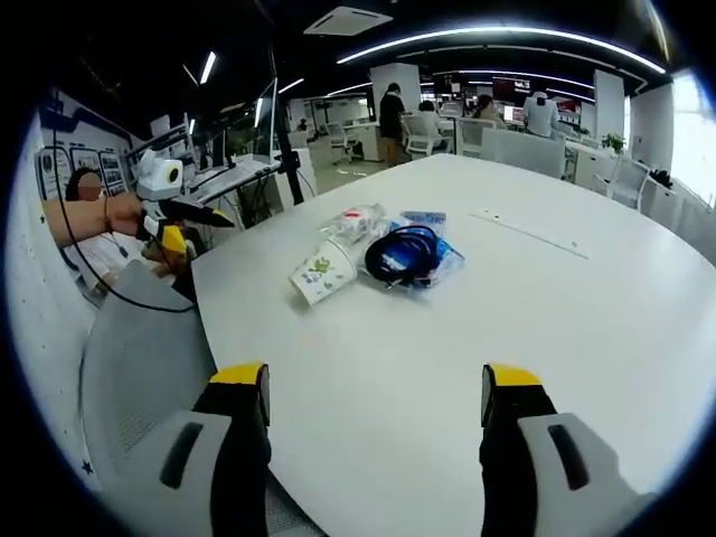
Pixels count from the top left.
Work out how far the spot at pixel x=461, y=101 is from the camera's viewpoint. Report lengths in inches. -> 107.8 inches.
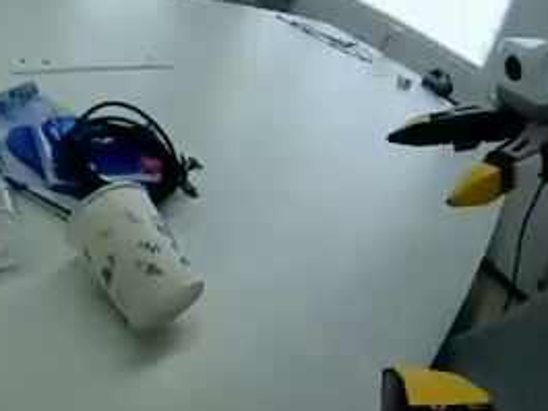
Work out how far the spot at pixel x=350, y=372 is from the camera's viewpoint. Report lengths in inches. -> 12.9 inches.
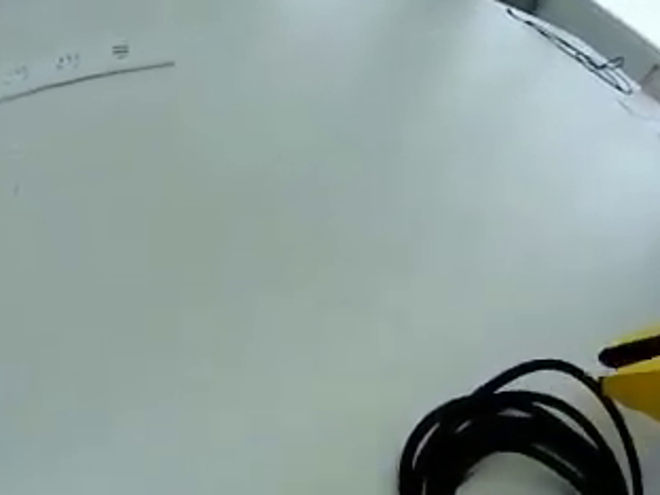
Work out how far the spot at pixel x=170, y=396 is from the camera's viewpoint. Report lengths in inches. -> 5.6 inches.
